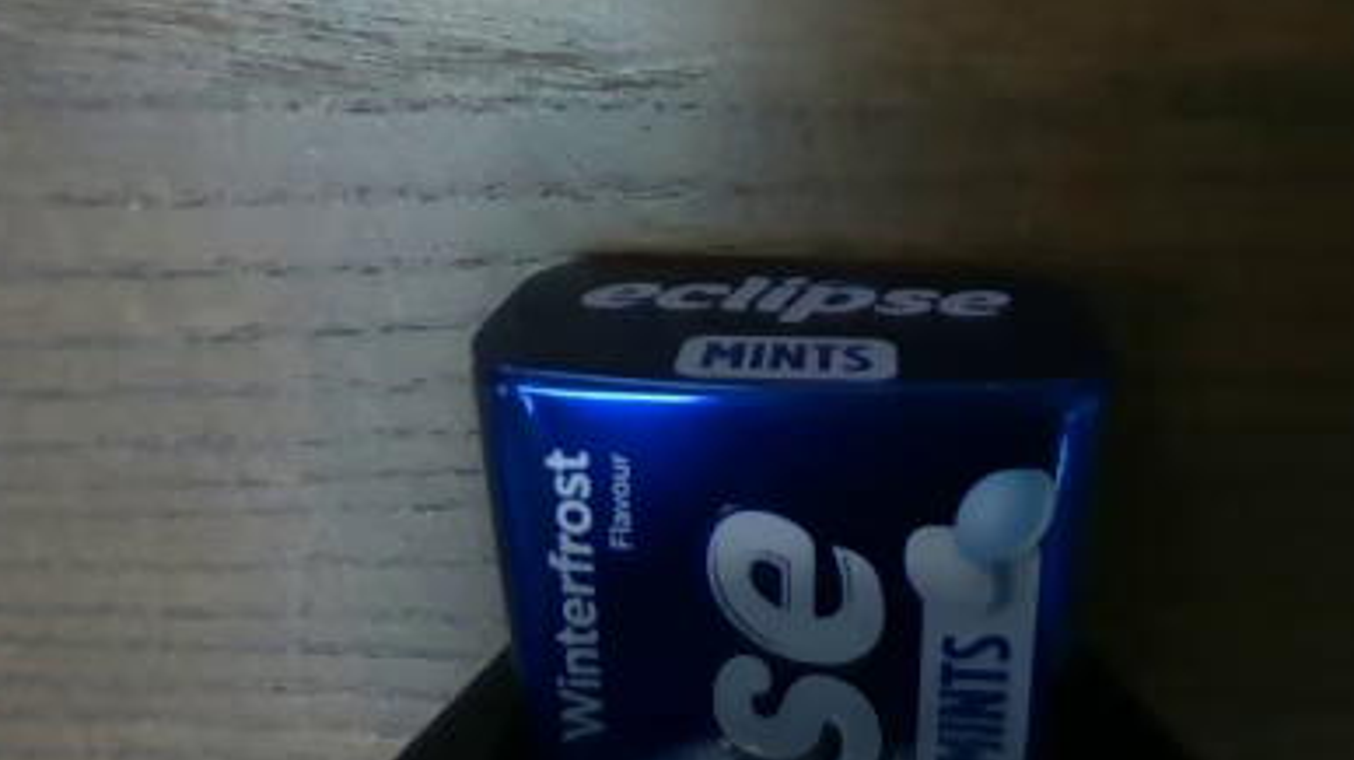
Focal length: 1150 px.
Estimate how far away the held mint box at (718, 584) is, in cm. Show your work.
Physical size ≈ 3.7 cm
Edges: (509, 584), (1072, 584)
Size in the image = 1072 - 509 = 563 px
Depth = focal length × physical size / size in the image = 1150 × 3.7 / 563 = 7.6 cm
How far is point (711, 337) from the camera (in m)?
0.076
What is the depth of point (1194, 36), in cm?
8.5
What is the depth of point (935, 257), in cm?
9.0
